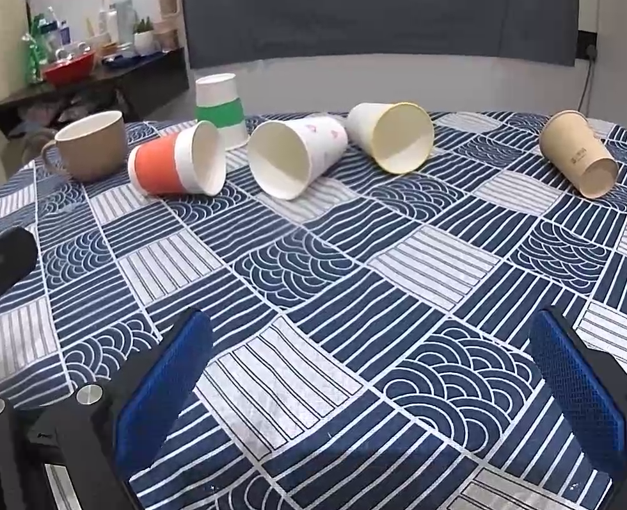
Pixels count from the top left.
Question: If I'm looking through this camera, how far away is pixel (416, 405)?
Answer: 0.192 m

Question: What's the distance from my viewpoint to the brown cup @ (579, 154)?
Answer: 0.313 m

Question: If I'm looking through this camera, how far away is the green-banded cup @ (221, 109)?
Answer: 0.459 m

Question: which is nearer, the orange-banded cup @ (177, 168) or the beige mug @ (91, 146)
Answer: the orange-banded cup

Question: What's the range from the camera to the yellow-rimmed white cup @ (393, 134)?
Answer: 0.381 m

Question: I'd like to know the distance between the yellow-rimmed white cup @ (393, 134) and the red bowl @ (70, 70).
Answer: 0.979 m

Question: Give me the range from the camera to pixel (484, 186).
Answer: 0.363 m

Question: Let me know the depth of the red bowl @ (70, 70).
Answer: 0.856 m

